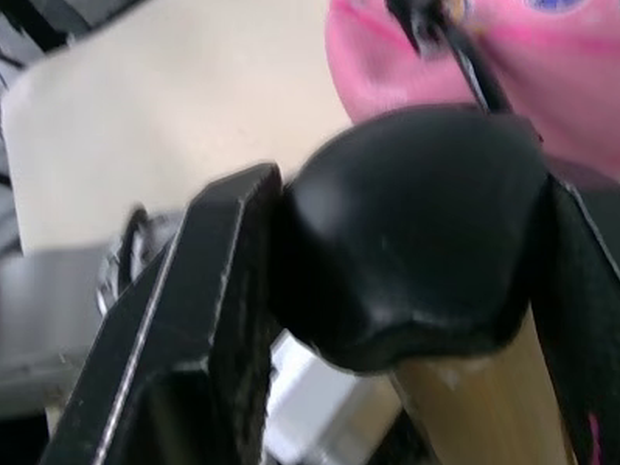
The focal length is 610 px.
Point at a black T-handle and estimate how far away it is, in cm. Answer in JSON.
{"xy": [412, 230], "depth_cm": 7.3}
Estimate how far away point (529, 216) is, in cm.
7.7
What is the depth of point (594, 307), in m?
0.066
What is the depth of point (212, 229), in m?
0.071
